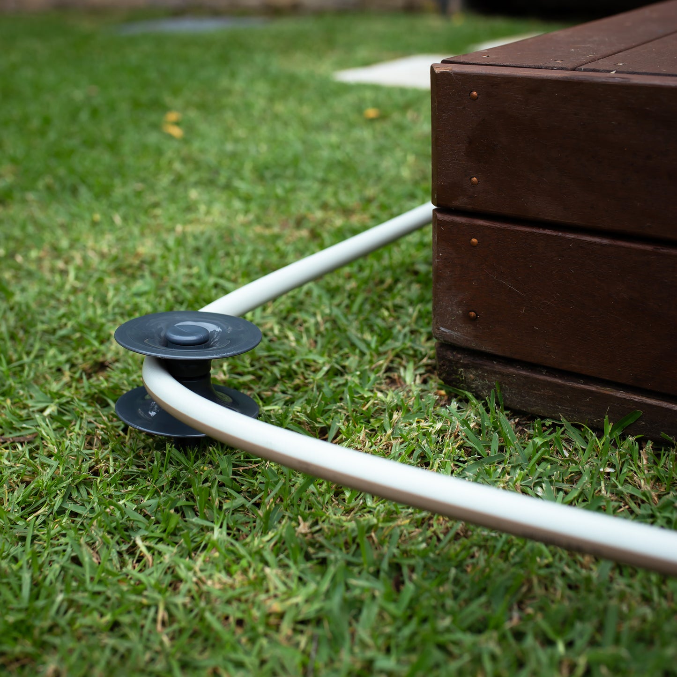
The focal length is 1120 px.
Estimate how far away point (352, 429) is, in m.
0.732
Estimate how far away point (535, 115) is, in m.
0.645
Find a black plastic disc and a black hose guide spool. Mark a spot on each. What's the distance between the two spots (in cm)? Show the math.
Black plastic disc: at (188, 336), depth ≈ 67.8 cm
Black hose guide spool: at (184, 364), depth ≈ 69.1 cm
Offset across the image ≈ 1.8 cm
Depth offset = 69.1 - 67.8 = 1.3 cm
Straight-line distance = √(offset across the image² + depth offset²) = √(1.8² + 1.3²) = 2.2 cm
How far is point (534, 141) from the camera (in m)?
0.650
